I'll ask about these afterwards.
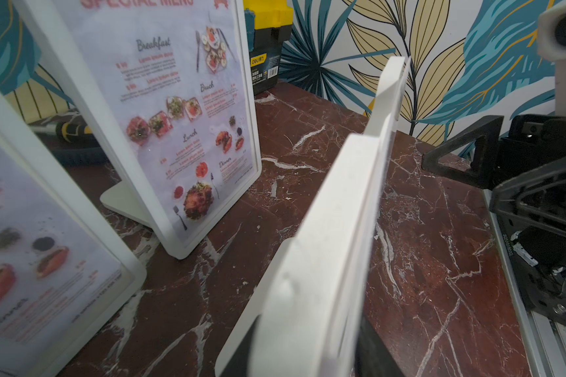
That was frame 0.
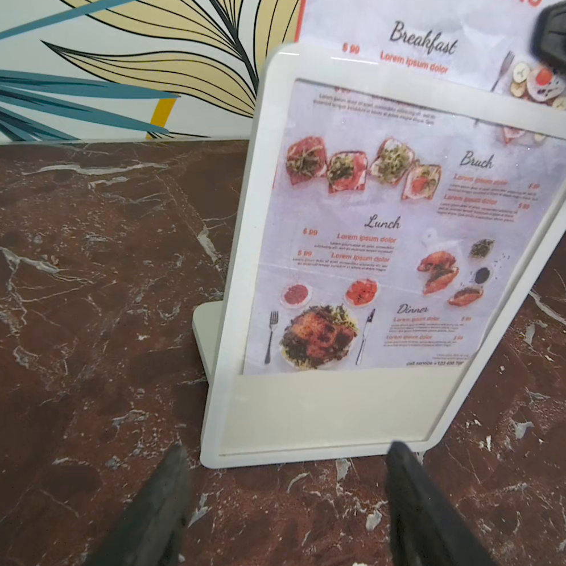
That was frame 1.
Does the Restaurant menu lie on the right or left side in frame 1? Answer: Right
